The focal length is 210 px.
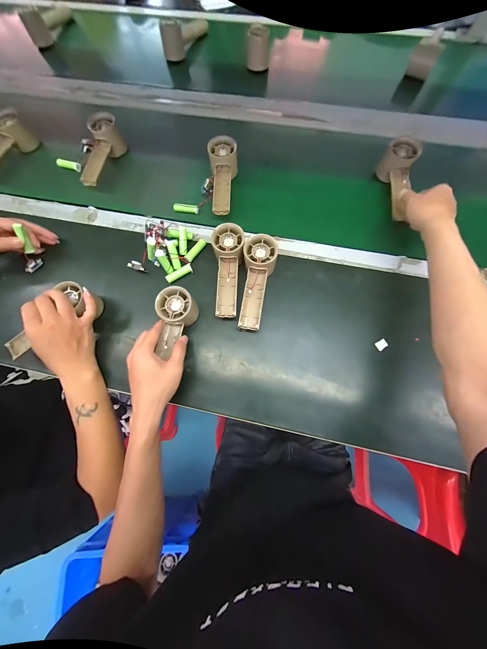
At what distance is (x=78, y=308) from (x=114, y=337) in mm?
75

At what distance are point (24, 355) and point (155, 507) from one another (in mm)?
325

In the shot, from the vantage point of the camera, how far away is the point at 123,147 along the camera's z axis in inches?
19.07

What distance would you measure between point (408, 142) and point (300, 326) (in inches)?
15.68

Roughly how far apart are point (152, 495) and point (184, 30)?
106.5 centimetres

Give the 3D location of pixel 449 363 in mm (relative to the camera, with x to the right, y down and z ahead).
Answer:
(241, 45, 247)

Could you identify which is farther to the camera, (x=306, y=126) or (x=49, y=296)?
(x=306, y=126)

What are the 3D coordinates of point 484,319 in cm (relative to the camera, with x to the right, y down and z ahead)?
(26.6, -0.5, 23.3)

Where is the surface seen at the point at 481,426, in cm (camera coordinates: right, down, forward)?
(22.9, 9.8, 20.3)

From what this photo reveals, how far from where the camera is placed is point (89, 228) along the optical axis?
408 mm

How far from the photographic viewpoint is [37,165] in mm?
531

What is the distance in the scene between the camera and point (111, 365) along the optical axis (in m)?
0.372

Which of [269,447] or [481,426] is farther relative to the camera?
[269,447]

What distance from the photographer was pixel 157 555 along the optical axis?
0.961ft

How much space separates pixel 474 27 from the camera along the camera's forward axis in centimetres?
55.8

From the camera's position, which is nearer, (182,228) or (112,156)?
(182,228)

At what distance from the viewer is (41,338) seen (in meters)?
0.303

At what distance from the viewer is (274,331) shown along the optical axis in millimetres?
369

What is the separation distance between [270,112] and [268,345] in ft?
1.856

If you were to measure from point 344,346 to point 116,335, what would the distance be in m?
0.406

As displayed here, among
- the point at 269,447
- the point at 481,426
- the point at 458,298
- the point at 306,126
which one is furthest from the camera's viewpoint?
the point at 306,126

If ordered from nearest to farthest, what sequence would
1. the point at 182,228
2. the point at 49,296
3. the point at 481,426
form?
the point at 481,426 < the point at 49,296 < the point at 182,228

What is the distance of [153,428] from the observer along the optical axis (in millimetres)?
278
